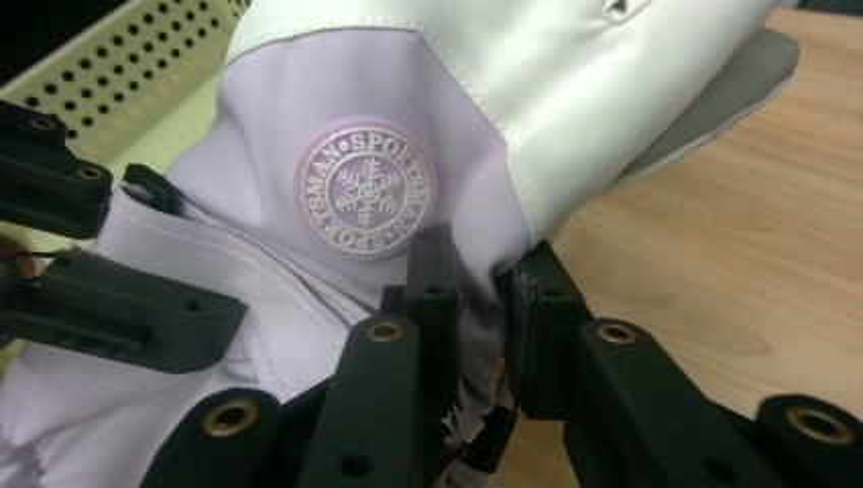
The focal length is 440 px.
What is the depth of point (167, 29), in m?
0.365
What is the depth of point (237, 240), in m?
0.094
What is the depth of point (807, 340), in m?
0.195
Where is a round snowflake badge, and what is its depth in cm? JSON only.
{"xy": [367, 190], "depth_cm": 9.1}
